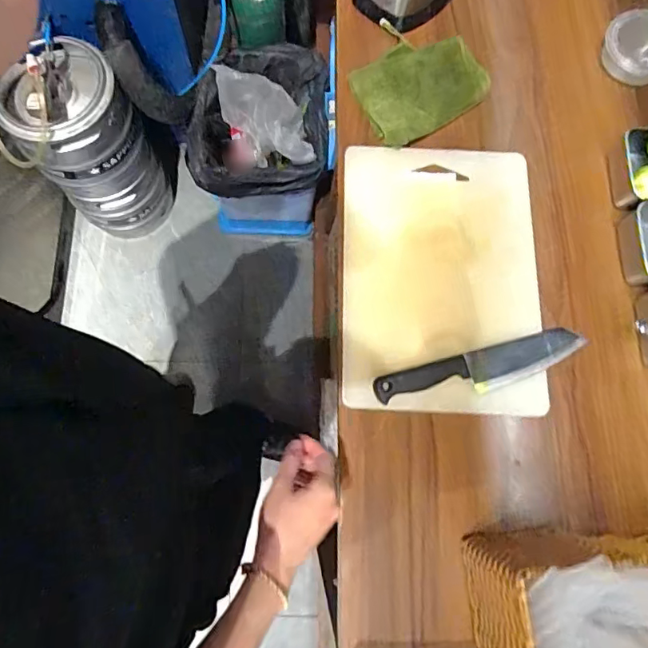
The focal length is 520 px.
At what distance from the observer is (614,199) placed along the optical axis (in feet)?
2.405

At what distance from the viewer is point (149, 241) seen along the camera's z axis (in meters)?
1.515

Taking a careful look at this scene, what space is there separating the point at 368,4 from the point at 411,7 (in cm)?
6.7

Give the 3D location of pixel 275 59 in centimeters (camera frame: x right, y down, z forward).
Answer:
(-11.9, -64.1, 117.7)

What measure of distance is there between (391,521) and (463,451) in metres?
0.118

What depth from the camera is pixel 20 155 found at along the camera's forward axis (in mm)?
998

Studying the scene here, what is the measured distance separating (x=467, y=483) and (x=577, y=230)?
37.0cm

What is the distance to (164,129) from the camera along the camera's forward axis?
1.139 meters

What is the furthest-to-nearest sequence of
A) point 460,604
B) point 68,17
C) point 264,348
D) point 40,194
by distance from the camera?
1. point 264,348
2. point 40,194
3. point 68,17
4. point 460,604

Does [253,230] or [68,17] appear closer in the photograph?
[68,17]

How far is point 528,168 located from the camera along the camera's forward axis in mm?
730

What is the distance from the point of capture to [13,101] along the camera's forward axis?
39.13 inches

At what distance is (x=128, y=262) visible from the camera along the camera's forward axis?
151.4 centimetres

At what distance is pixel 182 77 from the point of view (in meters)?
1.160

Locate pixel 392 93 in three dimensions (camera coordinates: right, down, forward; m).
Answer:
(0.095, -0.323, 0.697)

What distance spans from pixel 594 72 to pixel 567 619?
70.5cm

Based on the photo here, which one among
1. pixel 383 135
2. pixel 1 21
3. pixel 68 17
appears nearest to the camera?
pixel 1 21

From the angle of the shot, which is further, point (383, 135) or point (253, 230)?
point (253, 230)

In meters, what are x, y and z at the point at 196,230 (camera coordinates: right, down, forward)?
(-0.383, -0.284, 1.513)

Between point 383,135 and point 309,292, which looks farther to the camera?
point 309,292

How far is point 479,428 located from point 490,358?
0.085 metres

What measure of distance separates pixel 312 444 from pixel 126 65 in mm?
868

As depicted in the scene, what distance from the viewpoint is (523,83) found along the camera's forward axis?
0.740 metres
